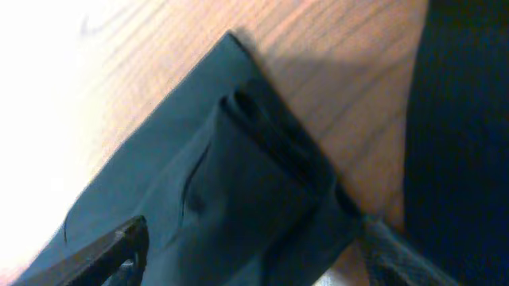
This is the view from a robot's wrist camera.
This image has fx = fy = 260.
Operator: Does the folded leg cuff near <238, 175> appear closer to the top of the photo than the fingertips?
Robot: yes
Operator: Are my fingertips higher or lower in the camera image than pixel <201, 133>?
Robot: lower
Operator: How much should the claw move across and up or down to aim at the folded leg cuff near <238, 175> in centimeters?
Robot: left: 0.7 cm, then up: 0.4 cm
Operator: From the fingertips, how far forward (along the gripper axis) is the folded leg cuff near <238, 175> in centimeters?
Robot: 3.7 cm
